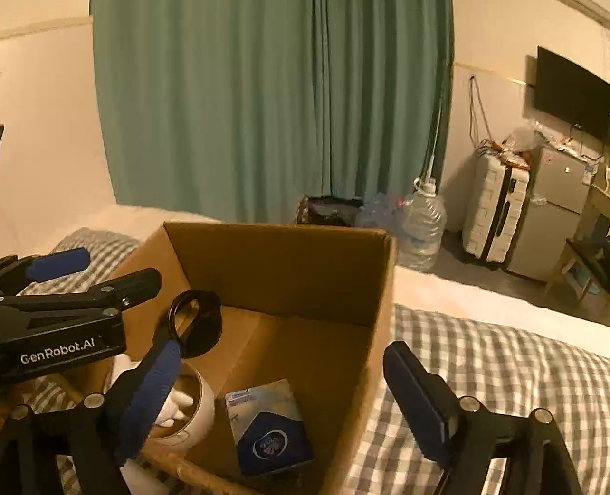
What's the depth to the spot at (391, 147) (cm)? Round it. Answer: 189
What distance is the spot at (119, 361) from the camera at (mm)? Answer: 183
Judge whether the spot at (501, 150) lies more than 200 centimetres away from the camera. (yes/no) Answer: No.
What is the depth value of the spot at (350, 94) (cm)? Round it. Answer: 182
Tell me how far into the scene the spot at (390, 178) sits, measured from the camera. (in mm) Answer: 1993
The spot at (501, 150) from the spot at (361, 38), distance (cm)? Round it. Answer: 116
